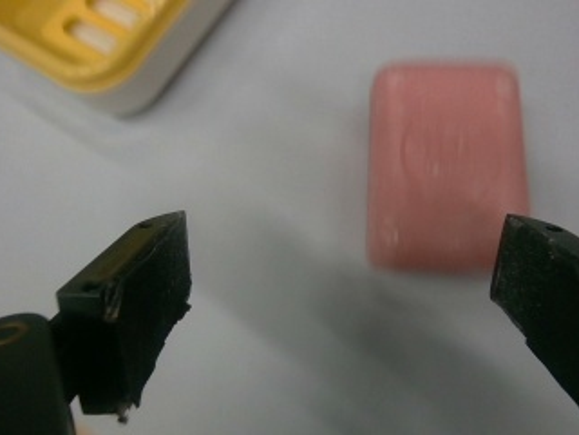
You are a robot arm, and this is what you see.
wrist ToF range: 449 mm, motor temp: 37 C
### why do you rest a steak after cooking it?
Resting lets the juices settle back into the meat so fewer run out when you cut it.

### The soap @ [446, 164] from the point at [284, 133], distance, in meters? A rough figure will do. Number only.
0.07

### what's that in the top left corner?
A yellow and white soap dish

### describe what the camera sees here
Two dark gripper jaws are open over a white surface with a pink bar of soap on the right and part of a yellow and white slotted dish at the top left.

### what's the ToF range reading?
The ToF range reads 449 mm.

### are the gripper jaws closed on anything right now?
No, the jaws are open and not gripping anything.

